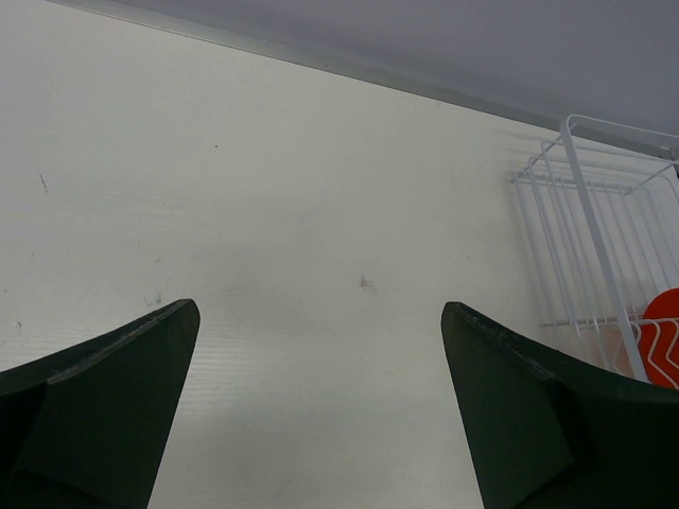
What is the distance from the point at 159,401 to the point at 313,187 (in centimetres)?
33.2

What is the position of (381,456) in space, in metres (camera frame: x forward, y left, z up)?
(0.366, -0.041, -0.174)

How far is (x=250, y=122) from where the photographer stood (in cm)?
42.5

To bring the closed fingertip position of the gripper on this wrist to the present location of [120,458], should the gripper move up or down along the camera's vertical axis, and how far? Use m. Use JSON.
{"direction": "down", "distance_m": 0.030}

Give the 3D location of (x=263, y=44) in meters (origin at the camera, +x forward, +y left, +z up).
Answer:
(0.472, 0.082, 0.249)

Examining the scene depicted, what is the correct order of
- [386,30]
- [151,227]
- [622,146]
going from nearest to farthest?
[151,227]
[386,30]
[622,146]

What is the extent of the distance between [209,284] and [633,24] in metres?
0.573

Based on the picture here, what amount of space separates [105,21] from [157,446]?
439 millimetres

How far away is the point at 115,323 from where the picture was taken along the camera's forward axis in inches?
12.70

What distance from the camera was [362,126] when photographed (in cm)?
47.8

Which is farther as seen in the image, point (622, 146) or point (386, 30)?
point (622, 146)

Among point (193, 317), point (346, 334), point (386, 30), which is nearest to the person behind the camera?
point (193, 317)

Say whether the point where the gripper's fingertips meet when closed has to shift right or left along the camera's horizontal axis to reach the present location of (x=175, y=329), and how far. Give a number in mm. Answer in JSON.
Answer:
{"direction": "left", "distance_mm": 45}

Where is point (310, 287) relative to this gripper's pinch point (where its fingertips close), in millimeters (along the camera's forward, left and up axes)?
(243, 18, -8)

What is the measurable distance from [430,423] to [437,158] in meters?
0.304

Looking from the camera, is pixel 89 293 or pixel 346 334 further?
pixel 346 334

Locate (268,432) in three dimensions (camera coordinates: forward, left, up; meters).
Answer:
(0.339, 0.055, -0.140)

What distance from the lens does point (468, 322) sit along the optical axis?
0.402ft

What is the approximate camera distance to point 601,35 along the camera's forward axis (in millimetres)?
506

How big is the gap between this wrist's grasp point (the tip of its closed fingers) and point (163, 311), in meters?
0.052

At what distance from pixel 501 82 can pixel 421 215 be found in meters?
0.261

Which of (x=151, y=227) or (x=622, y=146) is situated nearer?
(x=151, y=227)

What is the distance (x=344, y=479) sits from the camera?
34.9cm

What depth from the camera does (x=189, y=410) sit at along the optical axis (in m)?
0.322

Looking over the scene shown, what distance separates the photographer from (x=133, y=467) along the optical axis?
0.341 ft

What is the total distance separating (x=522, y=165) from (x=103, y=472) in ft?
1.935

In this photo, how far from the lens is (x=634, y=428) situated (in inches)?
2.13
